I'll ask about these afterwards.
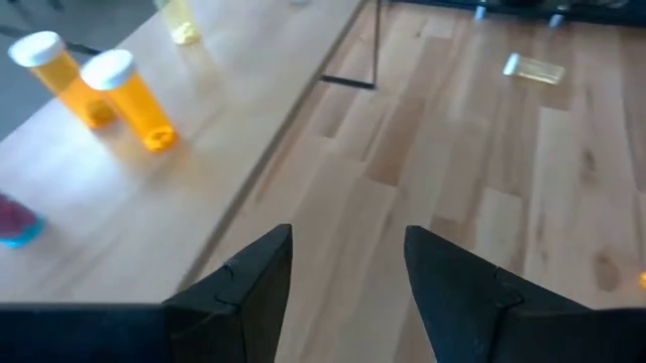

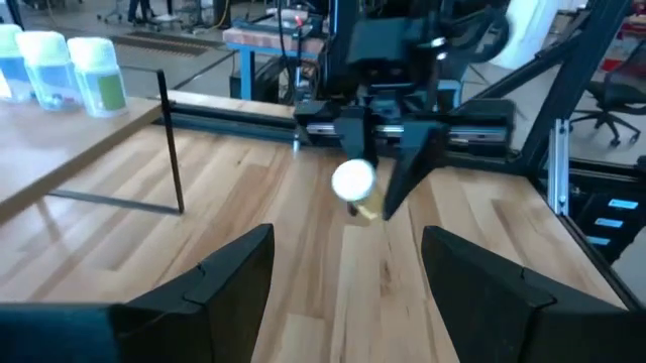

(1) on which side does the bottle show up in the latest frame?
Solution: left
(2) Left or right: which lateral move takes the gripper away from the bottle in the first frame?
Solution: right
